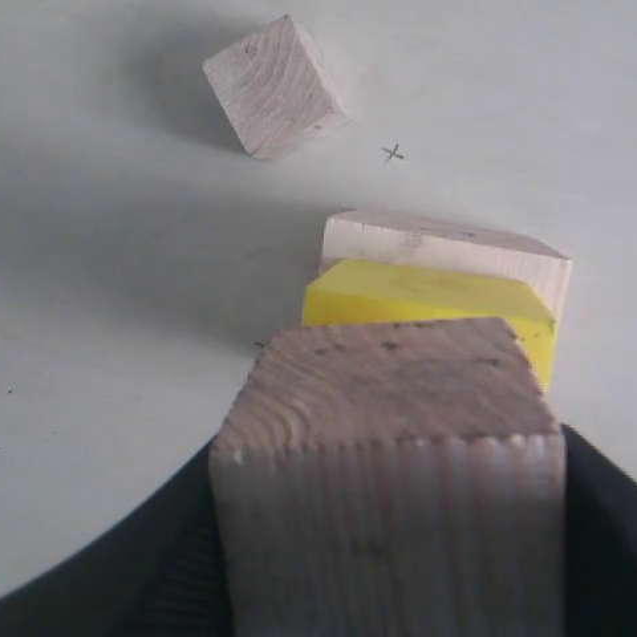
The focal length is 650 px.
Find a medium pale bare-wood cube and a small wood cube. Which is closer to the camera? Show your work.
Medium pale bare-wood cube: pixel (275, 89), depth: about 24.7 cm
Small wood cube: pixel (354, 232), depth: about 21.4 cm
Compare the depths: 21.4 < 24.7
Answer: small wood cube
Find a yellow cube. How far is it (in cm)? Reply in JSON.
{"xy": [357, 291], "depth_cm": 16.1}
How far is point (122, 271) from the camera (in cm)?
30.6
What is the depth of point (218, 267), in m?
0.302
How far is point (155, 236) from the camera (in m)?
0.302
